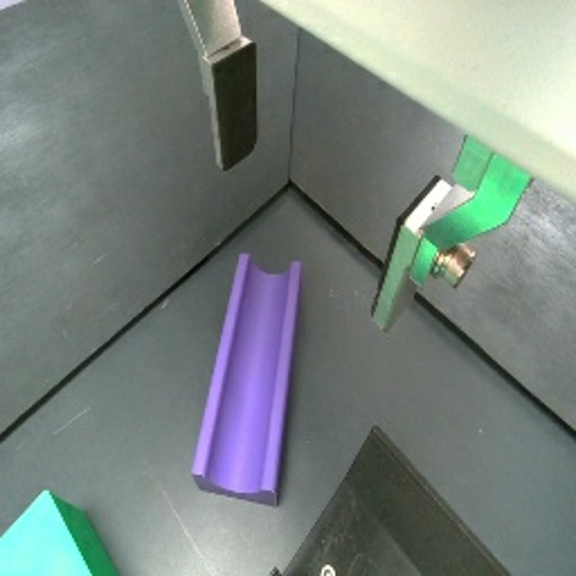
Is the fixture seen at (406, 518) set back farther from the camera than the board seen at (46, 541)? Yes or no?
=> Yes
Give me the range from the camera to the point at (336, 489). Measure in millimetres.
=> Approx. 264 mm
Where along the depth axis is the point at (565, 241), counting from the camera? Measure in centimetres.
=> Approx. 27.8 cm
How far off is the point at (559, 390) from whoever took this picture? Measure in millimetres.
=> Approx. 279 mm
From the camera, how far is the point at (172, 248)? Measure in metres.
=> Approx. 0.340 m
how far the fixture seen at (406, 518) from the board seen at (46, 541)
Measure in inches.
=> Approx. 8.9 in
